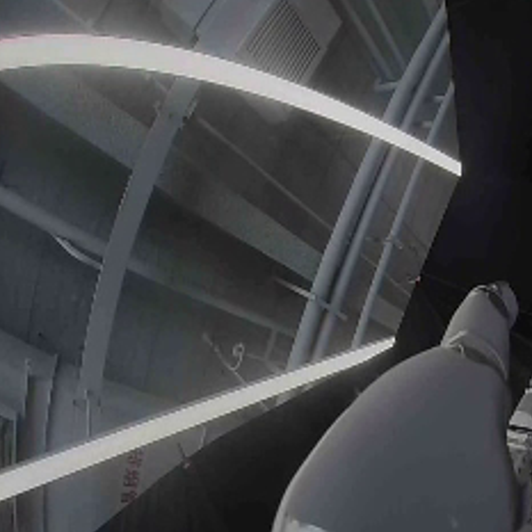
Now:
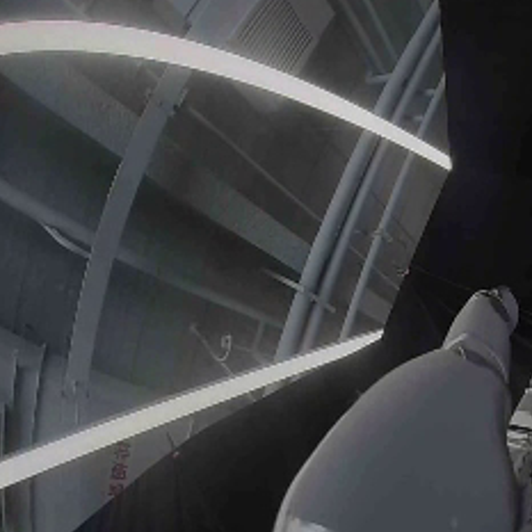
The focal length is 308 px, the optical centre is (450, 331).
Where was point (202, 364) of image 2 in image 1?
[214, 373]
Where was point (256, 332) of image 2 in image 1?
[269, 340]
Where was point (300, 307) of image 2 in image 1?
[311, 315]
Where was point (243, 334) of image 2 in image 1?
[255, 343]
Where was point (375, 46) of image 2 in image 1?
[383, 54]
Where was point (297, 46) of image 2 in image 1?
[306, 56]
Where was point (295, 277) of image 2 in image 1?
[307, 286]
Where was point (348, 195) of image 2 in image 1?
[358, 203]
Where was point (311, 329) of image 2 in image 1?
[323, 338]
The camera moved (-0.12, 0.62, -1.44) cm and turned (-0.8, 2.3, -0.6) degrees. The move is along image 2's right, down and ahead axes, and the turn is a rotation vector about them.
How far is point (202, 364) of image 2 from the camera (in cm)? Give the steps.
Same point in image 1: (214, 373)
Lens distortion: too large to triangulate
Depth by eye ≈ 208.5 cm
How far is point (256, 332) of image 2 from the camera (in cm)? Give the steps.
Same point in image 1: (269, 340)
Lens distortion: too large to triangulate
Depth by eye ≈ 238.9 cm
